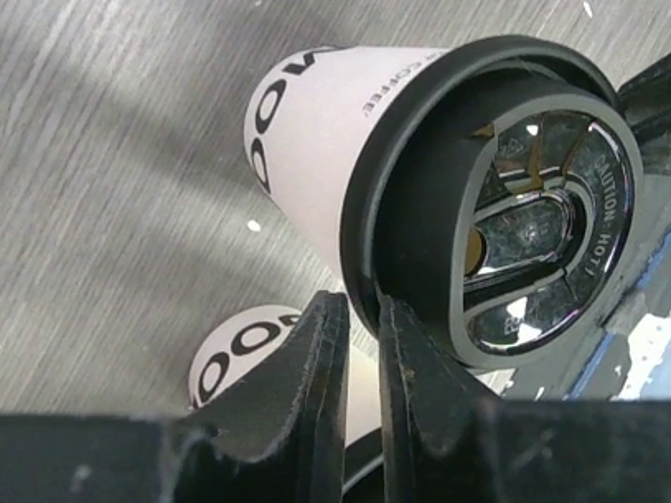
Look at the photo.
**Question:** Please give distance of the point at [269, 254] from the point at [447, 419]. Report lengths in inches.
**Answer:** 7.4

**Question:** i need the depth for the point at [269, 254]
Report lengths in inches.
**Answer:** 10.3

**Question:** Camera-to-point at [447, 419] range in inches?
**Answer:** 3.0

